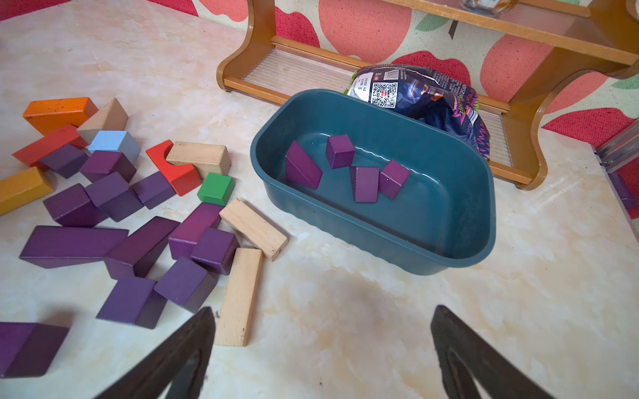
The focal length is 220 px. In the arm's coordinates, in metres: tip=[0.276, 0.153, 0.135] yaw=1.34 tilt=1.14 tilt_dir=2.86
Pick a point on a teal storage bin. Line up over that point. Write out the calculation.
Teal storage bin: pixel (380, 238)
Going straight down, the gripper lands at: (307, 350)
Gap right in the picture: about 0.056 m
Gap up in the picture: about 0.069 m
Picture right, in the arm's axes = (cos(yaw), sin(yaw)) = (cos(1.34), sin(1.34)) = (0.229, 0.973)
Picture up, in the arm's axes = (-sin(yaw), cos(yaw)) = (-0.973, 0.229)
Move = gap right * picture right + gap up * picture up = 0.056 * (0.229, 0.973) + 0.069 * (-0.973, 0.229) = (-0.054, 0.070) m
Goal = tip + move = (0.276, 0.153) + (-0.054, 0.070) = (0.222, 0.223) m
Distance to move = sqrt((-0.054)^2 + 0.070^2) = 0.088 m
Lined up to begin with (within 0.02 m)? 0.088 >= 0.02, so no
